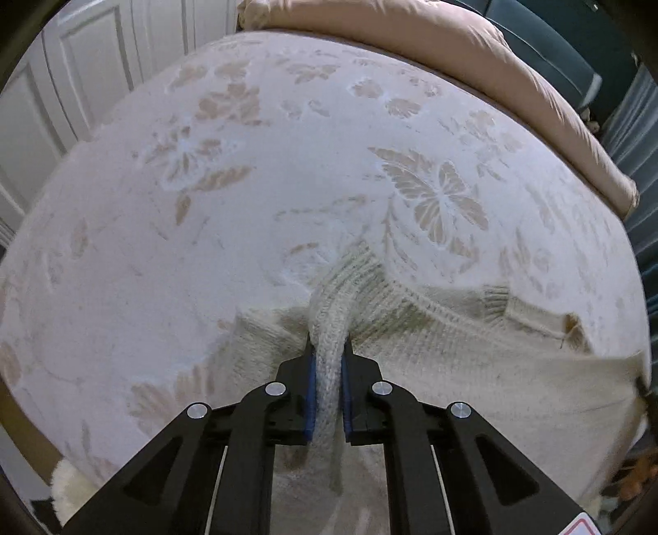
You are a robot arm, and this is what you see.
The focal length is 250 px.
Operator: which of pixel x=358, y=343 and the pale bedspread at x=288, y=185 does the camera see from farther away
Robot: the pale bedspread at x=288, y=185
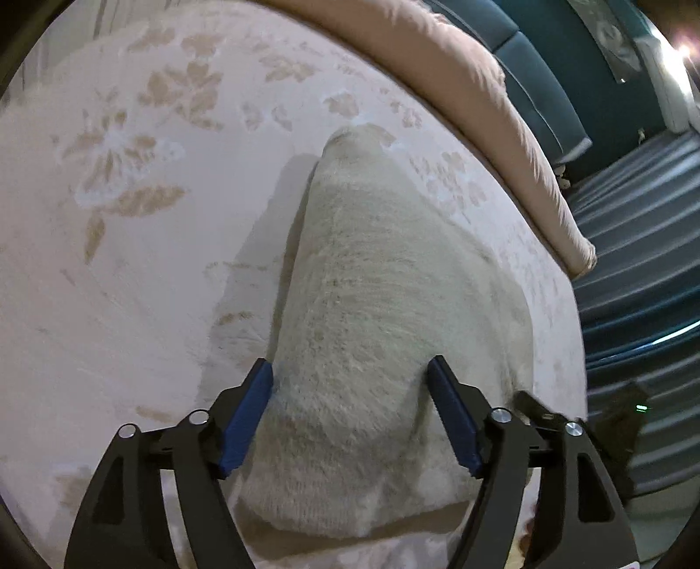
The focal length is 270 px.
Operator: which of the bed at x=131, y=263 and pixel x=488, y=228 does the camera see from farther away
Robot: pixel x=488, y=228
